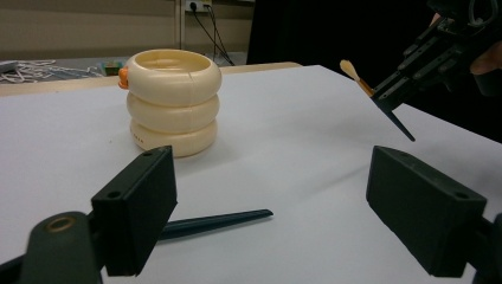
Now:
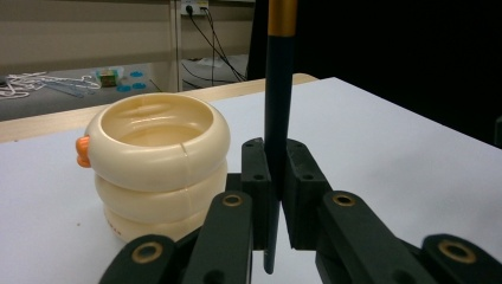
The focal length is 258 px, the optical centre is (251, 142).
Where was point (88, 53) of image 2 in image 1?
[96, 43]
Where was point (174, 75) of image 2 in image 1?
hidden
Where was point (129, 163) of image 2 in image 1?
[154, 83]
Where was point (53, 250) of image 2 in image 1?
[95, 153]
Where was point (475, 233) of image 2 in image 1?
hidden
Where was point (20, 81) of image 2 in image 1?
[29, 69]
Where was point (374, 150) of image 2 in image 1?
[340, 116]
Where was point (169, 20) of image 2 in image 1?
[174, 16]
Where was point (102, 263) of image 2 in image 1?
[129, 162]
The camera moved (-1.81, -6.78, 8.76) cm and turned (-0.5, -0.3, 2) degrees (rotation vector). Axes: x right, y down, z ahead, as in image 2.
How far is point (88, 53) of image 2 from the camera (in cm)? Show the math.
In image 1: (96, 43)
Lens distortion: small
Corrected for the turn = (96, 43) rotated by (0.5, 0.3, -2) degrees = (94, 46)
Parallax in y = 46 - 53 = -7 px, too small to triangulate
Depth by eye ~ 131.8 cm
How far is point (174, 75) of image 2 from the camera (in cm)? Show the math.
In image 1: hidden, so can't triangulate
Depth by eye ~ 164.8 cm
